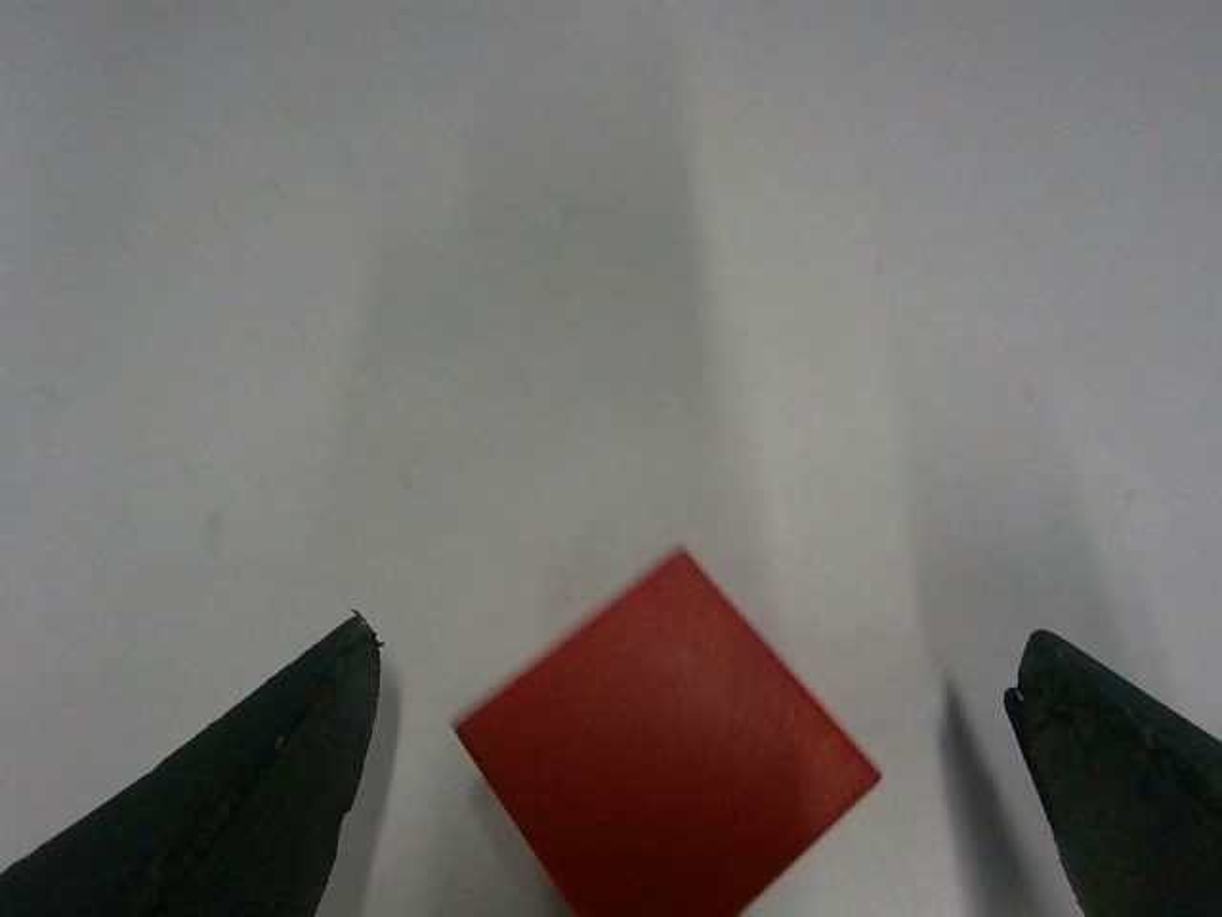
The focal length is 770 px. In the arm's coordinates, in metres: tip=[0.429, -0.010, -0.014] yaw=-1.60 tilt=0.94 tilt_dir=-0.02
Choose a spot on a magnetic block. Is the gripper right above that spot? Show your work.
Magnetic block: pixel (669, 755)
Where the gripper would land: (698, 652)
Gap right in the image ≈ -0.005 m
Gap up in the image ≈ -0.014 m
Image right, in the arm's axes = (cos(yaw), sin(yaw)) = (cos(-1.60), sin(-1.60)) = (-0.029, -1.000)
Image up, in the arm's axes = (-sin(yaw), cos(yaw)) = (1.000, -0.029)
Move = gap right * image right + gap up * image up = -0.005 * (-0.029, -1.000) + (-0.014) * (1.000, -0.029) = (-0.014, 0.005) m
Goal = tip + move = (0.429, -0.010) + (-0.014, 0.005) = (0.415, -0.005) m
Length of the move = sqrt((-0.014)^2 + 0.005^2) = 0.015 m
Lined up (within 0.02 m)? 0.015 < 0.02, so yes
